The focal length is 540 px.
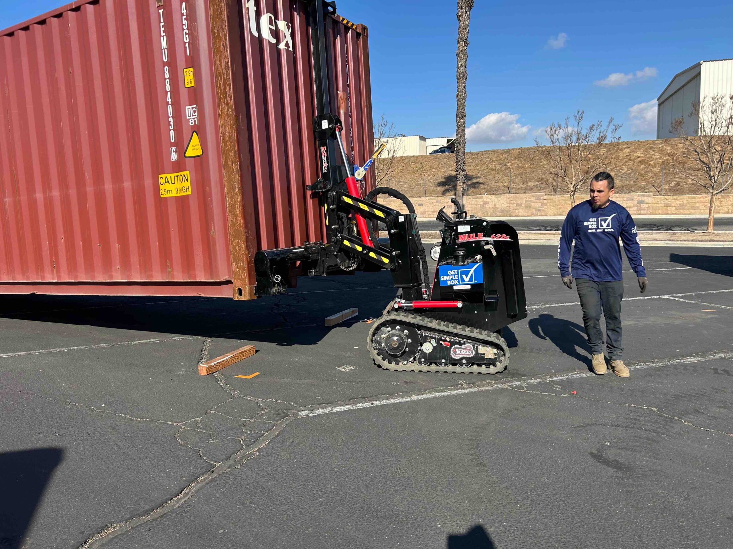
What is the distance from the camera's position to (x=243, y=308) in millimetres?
9180

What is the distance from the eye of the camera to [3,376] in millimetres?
5680

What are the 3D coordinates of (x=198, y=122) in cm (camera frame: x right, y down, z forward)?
(-167, -151, 532)

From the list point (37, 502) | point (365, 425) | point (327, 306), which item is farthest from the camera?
point (327, 306)

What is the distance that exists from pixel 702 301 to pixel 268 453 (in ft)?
25.3

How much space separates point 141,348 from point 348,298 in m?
3.93

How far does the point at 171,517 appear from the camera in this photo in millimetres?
2965

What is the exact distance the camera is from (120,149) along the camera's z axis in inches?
234

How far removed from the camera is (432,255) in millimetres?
5281

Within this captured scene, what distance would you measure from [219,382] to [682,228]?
933 inches

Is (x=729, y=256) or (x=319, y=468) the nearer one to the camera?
(x=319, y=468)

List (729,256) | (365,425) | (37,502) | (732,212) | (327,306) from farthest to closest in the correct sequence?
(732,212) → (729,256) → (327,306) → (365,425) → (37,502)

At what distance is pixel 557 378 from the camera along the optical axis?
5082mm

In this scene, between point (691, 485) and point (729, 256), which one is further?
point (729, 256)

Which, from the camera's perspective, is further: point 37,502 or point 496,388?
point 496,388

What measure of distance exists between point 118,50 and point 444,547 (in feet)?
18.8

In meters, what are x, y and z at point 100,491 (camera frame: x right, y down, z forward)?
(-1.62, 1.32, 3.26)

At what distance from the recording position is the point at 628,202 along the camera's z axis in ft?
110

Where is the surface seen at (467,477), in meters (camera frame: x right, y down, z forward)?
(0.62, 1.26, 3.32)

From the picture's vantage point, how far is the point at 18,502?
10.3 ft

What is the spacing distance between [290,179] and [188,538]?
4.04 metres

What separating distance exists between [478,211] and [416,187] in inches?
362

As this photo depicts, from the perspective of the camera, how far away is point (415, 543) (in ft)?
8.80
